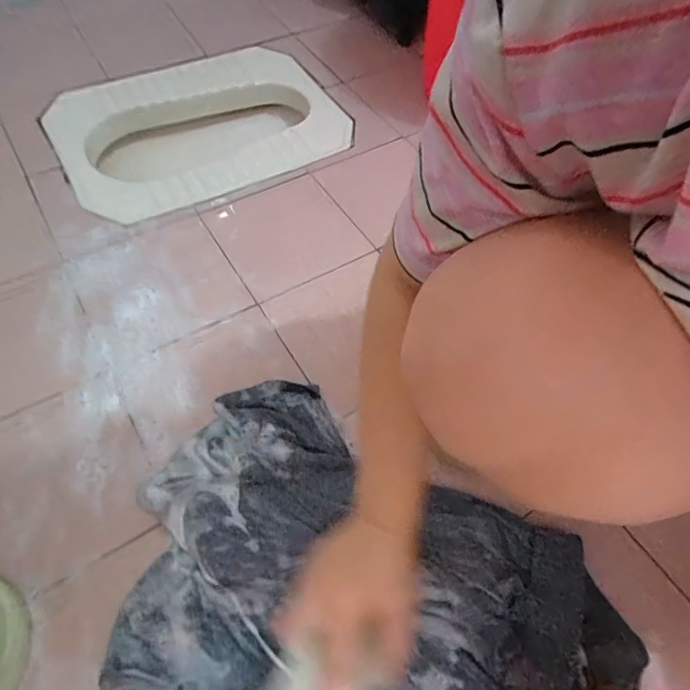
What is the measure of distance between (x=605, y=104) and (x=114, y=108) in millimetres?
878

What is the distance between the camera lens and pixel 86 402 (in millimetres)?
525

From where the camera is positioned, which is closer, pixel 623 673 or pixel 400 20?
pixel 623 673

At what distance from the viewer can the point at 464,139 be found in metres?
0.223

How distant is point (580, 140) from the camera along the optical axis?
0.588 ft

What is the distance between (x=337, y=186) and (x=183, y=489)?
1.822ft

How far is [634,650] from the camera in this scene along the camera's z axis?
0.395m

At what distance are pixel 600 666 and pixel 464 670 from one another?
11.6 centimetres

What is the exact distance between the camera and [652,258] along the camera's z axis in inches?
7.08

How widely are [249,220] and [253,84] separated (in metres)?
0.332

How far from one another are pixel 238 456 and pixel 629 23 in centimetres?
47.3

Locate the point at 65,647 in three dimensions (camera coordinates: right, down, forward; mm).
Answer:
(-251, 272, 403)

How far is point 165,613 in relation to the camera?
418mm

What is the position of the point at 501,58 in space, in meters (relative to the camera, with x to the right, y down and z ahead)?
(0.063, -0.115, 0.180)

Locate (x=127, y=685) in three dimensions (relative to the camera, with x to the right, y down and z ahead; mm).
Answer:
(-189, 295, 389)

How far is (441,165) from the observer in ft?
0.811

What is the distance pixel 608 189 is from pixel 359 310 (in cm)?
43.7

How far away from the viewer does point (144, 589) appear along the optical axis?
16.95 inches

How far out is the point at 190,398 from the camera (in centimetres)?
53.0

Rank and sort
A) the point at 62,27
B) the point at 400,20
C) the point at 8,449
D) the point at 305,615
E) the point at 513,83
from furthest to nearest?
the point at 400,20 → the point at 62,27 → the point at 8,449 → the point at 305,615 → the point at 513,83

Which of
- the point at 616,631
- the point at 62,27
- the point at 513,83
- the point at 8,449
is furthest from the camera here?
the point at 62,27

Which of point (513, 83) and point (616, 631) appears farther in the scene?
point (616, 631)

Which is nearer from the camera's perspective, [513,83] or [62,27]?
[513,83]
